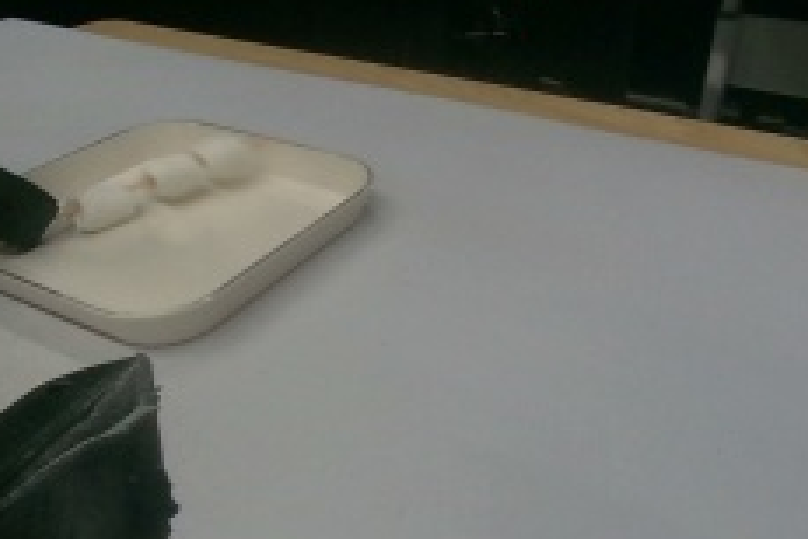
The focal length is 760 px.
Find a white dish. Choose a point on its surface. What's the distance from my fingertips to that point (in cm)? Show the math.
Where the fingertips would meet: at (510, 390), depth ≈ 11.2 cm
White dish: at (155, 278), depth ≈ 31.2 cm
Ahead = object depth - fingertip depth = 31.2 - 11.2 = 20.0 cm
Right of the fingertips ≈ -13.0 cm
Down from the fingertips ≈ -3.4 cm
Total distance = √(ahead² + right² + down²) = √(20.0² + (-13.0)² + (-3.4)²) = 24.1 cm
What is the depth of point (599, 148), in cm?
42.0
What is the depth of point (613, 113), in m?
0.52
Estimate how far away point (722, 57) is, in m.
1.63
